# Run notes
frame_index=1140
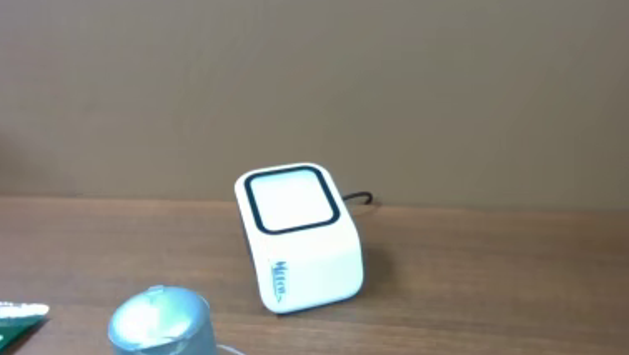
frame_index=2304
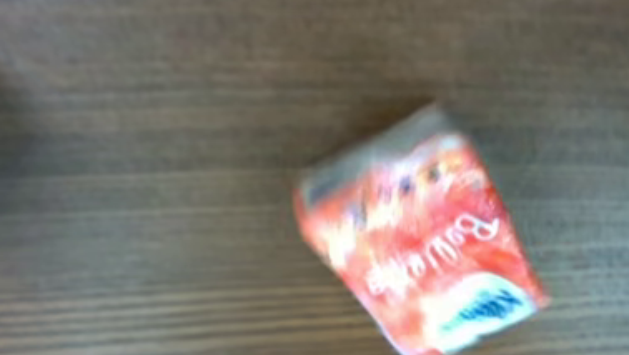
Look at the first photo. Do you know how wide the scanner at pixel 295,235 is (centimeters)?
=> about 9 centimetres
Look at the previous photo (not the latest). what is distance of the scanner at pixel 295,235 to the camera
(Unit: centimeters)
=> about 45 centimetres
